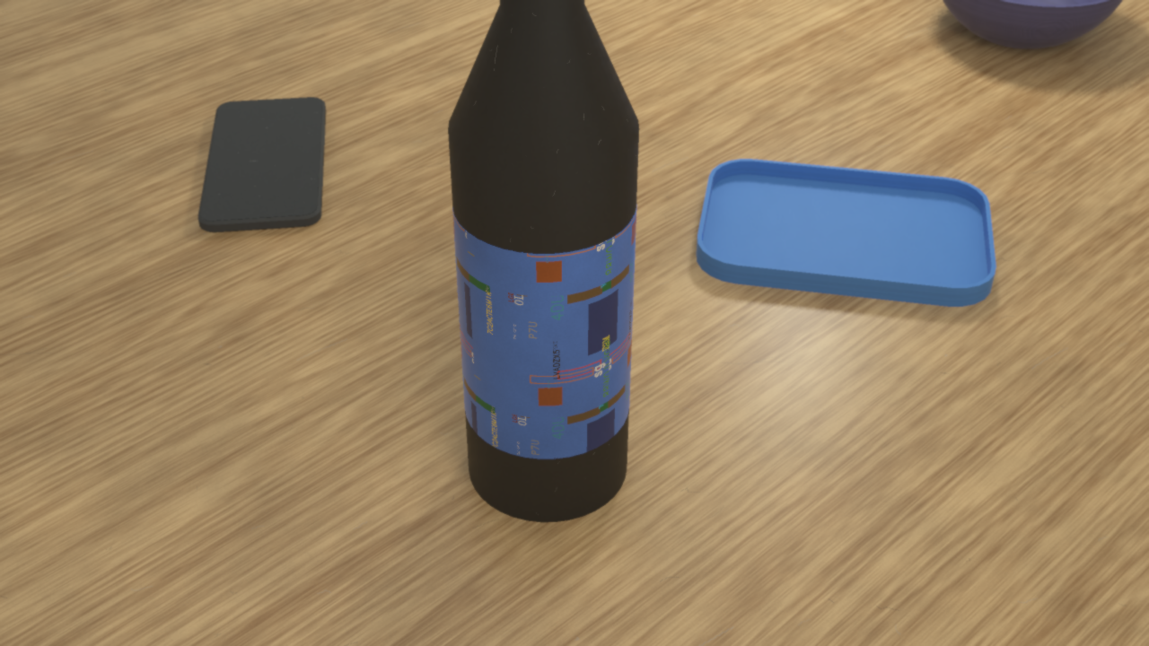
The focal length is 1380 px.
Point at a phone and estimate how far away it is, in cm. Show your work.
Location: (265, 165)
Endpoints: (206, 164), (323, 164)
Size in pixels = 323 - 206 = 117 px
True size: about 7.3 cm
Depth = focal length * true size / size in pixels = 1380 * 7.3 / 117 = 86.1 cm
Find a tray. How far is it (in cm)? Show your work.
Location: (847, 232)
Endpoints: (701, 215), (994, 247)
Size in pixels = sqrt((994 - 701)^2 + (247 - 215)^2) = 295 px
True size: about 17.0 cm
Depth = focal length * true size / size in pixels = 1380 * 17.0 / 295 = 79.5 cm
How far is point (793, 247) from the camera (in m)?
0.80
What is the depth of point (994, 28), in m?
0.98
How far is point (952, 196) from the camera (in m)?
0.85
